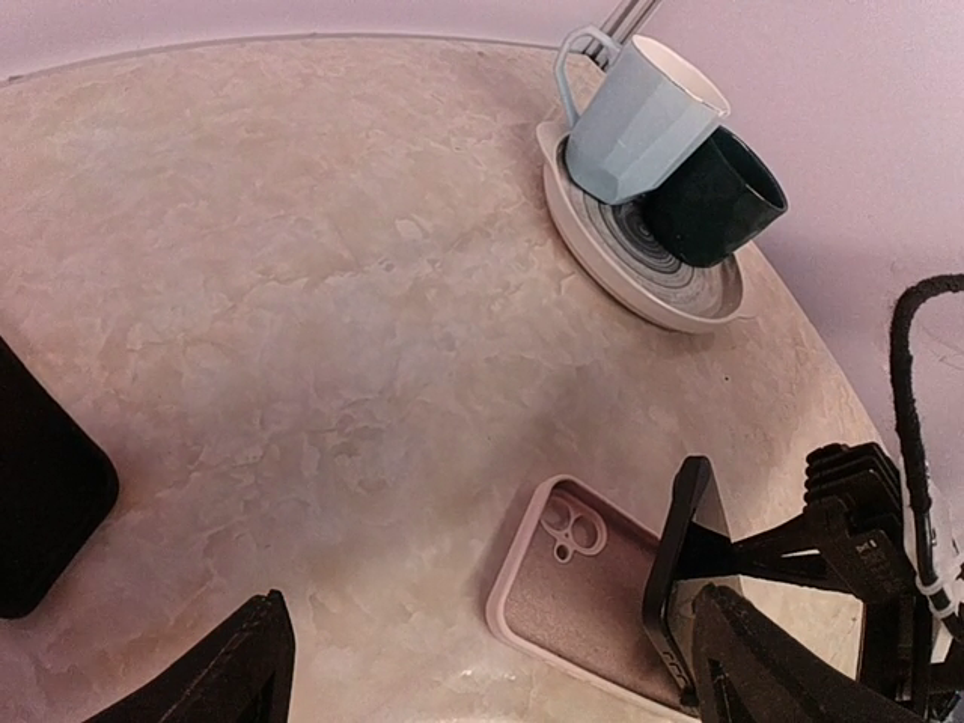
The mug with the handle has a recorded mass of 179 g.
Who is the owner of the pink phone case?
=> It is not possible to tell from the photo who owns the phone case.
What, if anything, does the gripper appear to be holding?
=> The gripper does not appear to be holding anything between its fingers.
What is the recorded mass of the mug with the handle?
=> The recorded mass of the mug is 179 g.
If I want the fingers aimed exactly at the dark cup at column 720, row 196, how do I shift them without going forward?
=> Right by 0.164 m, up by 0.045 m
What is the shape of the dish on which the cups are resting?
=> The dish is round.
